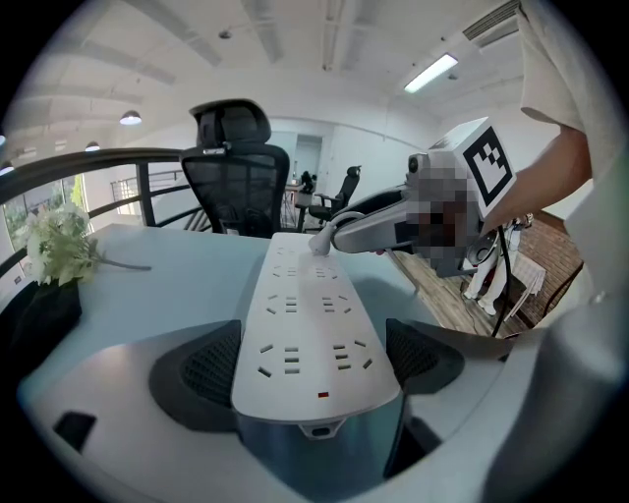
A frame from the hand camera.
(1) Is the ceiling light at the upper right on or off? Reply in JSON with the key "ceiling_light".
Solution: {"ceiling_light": "on"}
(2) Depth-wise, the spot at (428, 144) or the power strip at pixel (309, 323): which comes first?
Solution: The power strip at pixel (309, 323).
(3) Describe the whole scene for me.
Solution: A gripper is holding a white power strip over a pale blue table, with another device bearing a black and white square marker beside it. White flowers lie on the left of the table, and black office chairs stand behind it. The room is bright, with white walls, a white ceiling and a dark railing.
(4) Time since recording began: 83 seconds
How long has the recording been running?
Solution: 83 seconds
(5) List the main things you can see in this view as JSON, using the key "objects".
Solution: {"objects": ["power strip", "table", "office chairs", "white flowers", "gripper", "black and white square marker", "railing", "ceiling lights"]}
